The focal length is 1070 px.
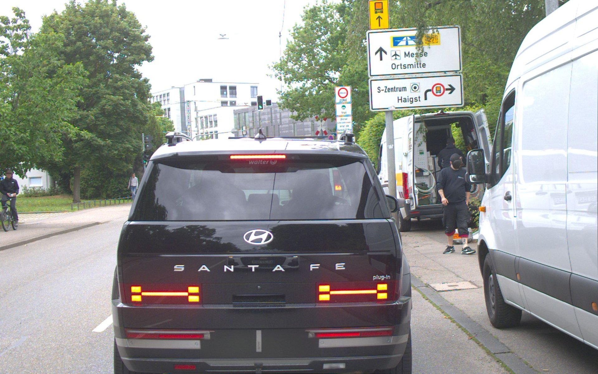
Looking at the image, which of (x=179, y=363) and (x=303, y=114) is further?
(x=303, y=114)

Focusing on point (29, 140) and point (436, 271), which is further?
point (29, 140)

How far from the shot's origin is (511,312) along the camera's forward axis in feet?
30.8

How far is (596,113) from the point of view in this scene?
635 cm

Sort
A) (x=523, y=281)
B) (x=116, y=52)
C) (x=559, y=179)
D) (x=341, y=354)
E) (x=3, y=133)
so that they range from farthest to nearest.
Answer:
(x=116, y=52)
(x=3, y=133)
(x=523, y=281)
(x=559, y=179)
(x=341, y=354)

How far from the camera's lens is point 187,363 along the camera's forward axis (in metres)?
6.00

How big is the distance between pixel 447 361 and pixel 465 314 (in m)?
2.64

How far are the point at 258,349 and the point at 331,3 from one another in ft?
191

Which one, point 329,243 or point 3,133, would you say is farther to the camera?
point 3,133

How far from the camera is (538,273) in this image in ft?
25.9

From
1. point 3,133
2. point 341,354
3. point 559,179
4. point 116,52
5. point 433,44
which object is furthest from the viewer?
point 116,52

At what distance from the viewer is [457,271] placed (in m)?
15.2

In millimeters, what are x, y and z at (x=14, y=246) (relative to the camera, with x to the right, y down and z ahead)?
(-6830, 1524, 25815)

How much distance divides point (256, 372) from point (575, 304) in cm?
228

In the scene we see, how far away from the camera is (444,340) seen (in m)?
9.51

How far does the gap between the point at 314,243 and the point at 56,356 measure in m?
3.69

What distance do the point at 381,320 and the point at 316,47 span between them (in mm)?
56541

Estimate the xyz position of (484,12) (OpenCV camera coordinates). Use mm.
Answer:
(4009, -3616, 22796)

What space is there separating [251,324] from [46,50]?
30392 mm

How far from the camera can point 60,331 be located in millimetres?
10319

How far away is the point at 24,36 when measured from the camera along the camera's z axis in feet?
114

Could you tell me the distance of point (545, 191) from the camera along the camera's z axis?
7592 mm

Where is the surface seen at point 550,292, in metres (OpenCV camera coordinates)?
(1.79, 0.76, 7.52)
